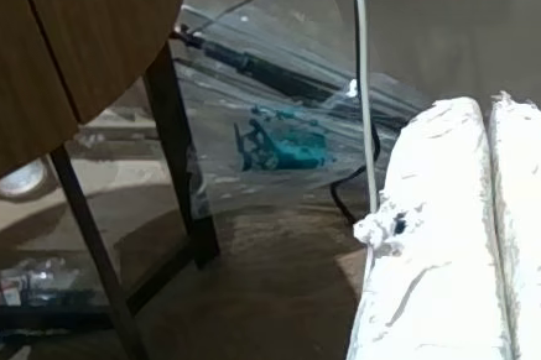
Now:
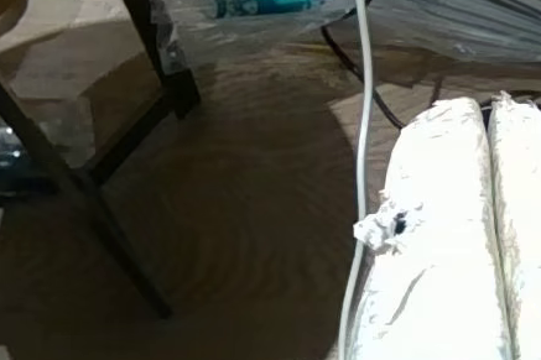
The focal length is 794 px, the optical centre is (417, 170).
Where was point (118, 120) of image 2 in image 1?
[143, 270]
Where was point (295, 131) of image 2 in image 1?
[305, 280]
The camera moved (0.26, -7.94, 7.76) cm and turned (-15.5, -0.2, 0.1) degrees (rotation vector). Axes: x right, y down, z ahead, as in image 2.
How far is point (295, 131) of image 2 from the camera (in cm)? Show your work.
Same point in image 1: (305, 280)
Lens distortion: small
With the camera's turn undone = (305, 280) rotated by (15.5, 0.2, -0.1) degrees = (308, 64)
Shift in y = 64 - 131 = -67 px
Pixels from centre = 64 - 170 = -106 px
Depth = (focal length · move down - pixels from centre · move ahead) / shift = (794 · (-7.94) - (-106) · 7.76) / (-67) = (-6304.36 - (-822.56)) / (-67) = -5481.8 / (-67) = 81.8 cm
